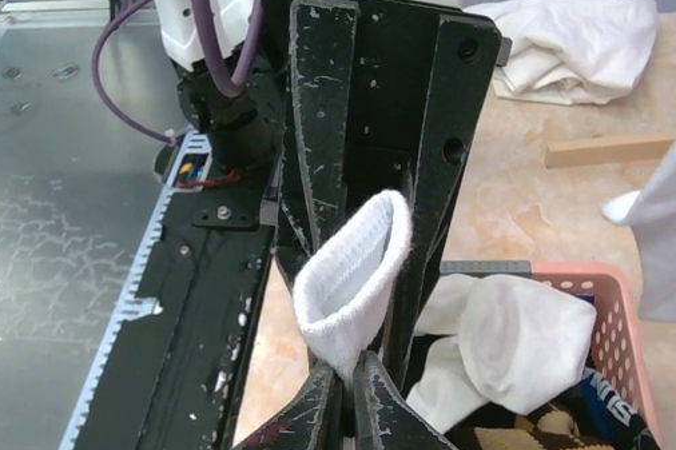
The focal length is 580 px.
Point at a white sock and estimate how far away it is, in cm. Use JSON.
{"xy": [344, 282], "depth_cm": 14.2}
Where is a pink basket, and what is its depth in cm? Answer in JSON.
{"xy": [584, 278], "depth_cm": 41.5}
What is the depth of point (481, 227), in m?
0.547
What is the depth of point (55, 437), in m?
0.470
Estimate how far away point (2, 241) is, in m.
0.595
